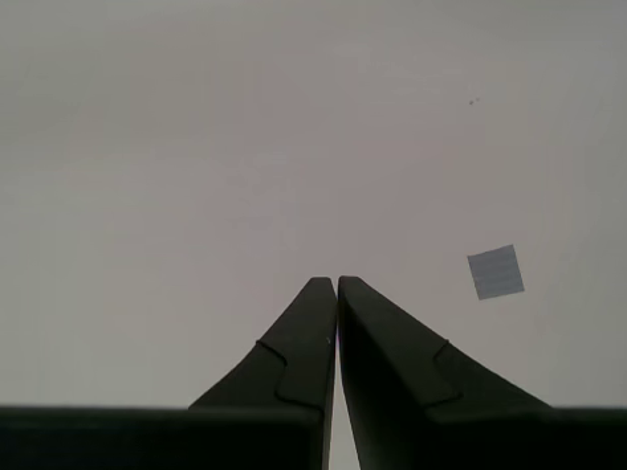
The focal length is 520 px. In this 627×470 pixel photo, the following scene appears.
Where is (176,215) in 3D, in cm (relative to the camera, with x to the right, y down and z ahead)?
(-7.8, -1.1, 29.1)

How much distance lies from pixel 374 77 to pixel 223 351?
0.171 meters

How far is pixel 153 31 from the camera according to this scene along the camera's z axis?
0.979 ft

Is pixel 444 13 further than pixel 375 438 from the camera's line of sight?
Yes

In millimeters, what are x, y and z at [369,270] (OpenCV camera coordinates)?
(29, 19, 279)

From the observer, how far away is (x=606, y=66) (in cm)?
27.1

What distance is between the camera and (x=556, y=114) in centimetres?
27.2

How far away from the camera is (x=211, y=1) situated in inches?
11.64

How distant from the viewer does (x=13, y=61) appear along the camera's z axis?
0.306 metres

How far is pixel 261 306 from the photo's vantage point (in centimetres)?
28.4

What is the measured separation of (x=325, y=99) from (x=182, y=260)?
12.0 cm

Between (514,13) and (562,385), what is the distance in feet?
0.635

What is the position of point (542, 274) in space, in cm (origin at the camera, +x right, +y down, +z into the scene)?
(11.5, 2.0, 26.9)

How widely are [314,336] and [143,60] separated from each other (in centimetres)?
27.1

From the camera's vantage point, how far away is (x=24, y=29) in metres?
0.307

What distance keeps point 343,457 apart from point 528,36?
0.242 metres

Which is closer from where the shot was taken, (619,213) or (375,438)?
(375,438)

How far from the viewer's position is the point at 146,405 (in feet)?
0.943

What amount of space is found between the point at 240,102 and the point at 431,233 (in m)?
0.128

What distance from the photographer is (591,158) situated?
0.269 metres
